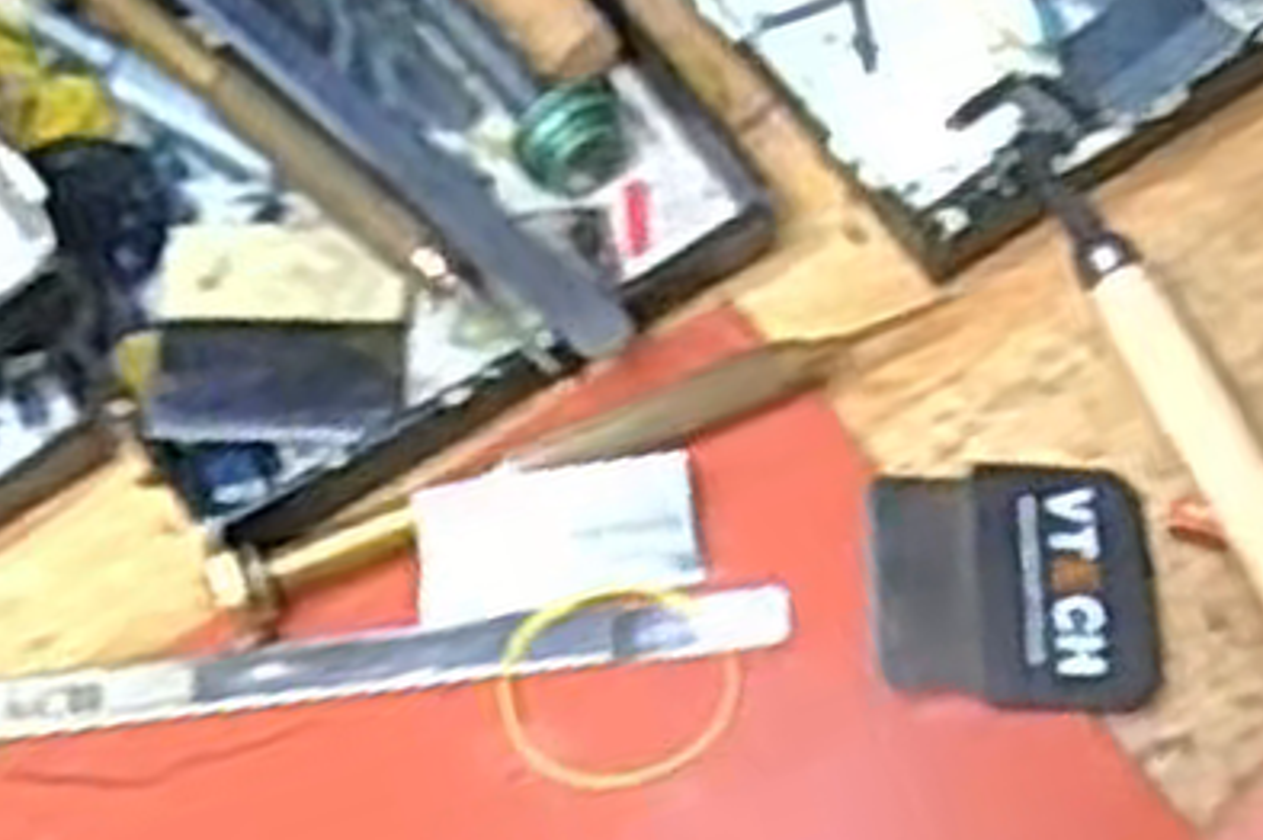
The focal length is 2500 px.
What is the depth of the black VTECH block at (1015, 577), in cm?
35.8
